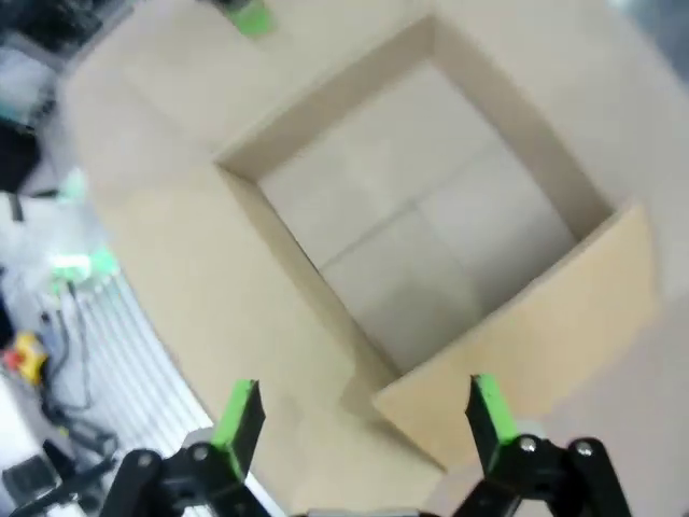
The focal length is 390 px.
Find the real distance, not the image one, between pixel (576, 268) and the box at (549, 312). (in millimetres) Roughly is fine. Just the number. Answer: 34
closer to camera: pixel (222, 450) or the box at (549, 312)? Answer: pixel (222, 450)
Which one is closer to the lens, pixel (480, 217) or pixel (576, 268), in this image? Answer: pixel (576, 268)
